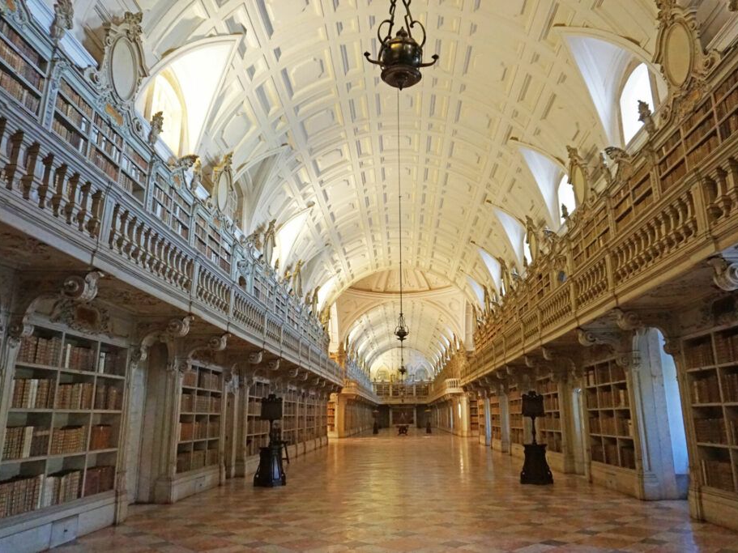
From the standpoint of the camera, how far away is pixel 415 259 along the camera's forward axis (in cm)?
2959

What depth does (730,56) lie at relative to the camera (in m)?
5.26

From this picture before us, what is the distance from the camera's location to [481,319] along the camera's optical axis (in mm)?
26855

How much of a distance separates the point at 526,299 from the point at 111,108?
11423mm

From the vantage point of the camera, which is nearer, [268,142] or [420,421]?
[268,142]

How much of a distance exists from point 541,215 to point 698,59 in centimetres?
960

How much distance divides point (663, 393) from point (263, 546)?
24.1 ft

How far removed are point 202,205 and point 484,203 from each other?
475 inches

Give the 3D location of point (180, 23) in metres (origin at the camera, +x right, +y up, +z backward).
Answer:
(-3.44, 4.63, -10.05)

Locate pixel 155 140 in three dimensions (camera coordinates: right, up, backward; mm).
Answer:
(-3200, 2038, -8251)

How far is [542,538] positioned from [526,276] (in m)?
10.7

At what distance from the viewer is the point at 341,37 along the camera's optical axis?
13.0 metres

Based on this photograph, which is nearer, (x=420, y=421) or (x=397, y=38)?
(x=397, y=38)

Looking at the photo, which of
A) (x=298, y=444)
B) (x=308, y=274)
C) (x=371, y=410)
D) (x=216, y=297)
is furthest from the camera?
(x=371, y=410)

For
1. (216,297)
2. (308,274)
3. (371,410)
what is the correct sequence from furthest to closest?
(371,410)
(308,274)
(216,297)

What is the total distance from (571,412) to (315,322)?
1425cm

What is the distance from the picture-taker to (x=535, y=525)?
7.08 metres

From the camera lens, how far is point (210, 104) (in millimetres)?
11459

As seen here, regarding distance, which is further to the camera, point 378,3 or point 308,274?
point 308,274

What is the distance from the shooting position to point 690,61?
696 centimetres

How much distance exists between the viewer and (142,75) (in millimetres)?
8463

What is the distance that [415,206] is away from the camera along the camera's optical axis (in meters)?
23.2

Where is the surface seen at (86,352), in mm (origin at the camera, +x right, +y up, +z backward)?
(-3871, -1045, -7576)
